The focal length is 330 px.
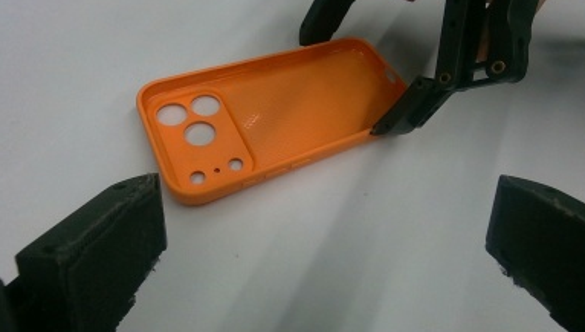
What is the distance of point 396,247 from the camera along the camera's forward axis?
15.9cm

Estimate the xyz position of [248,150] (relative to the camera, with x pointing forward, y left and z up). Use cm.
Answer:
(17.4, 2.3, 0.8)

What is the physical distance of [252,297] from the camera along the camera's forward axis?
0.139m

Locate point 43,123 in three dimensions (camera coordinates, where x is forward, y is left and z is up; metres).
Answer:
(0.170, 0.128, 0.022)

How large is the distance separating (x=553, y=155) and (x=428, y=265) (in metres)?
0.123

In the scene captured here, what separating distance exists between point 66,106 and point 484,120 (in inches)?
9.81

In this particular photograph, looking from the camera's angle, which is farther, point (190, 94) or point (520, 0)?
point (190, 94)

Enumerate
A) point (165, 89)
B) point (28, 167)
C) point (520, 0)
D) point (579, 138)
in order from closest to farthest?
point (520, 0), point (28, 167), point (165, 89), point (579, 138)

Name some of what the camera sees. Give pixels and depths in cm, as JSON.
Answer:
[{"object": "case", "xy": [278, 118], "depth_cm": 18.8}]

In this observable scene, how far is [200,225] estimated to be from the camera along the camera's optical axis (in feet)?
0.499

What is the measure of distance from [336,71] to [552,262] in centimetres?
16.9

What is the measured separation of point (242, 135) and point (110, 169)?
0.066m

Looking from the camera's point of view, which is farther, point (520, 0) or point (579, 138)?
point (579, 138)

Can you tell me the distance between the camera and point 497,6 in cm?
13.8

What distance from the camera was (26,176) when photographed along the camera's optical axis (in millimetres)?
154

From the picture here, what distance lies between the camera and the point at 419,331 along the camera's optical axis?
0.140 meters

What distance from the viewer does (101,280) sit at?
0.202 ft

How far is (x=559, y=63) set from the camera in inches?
10.14
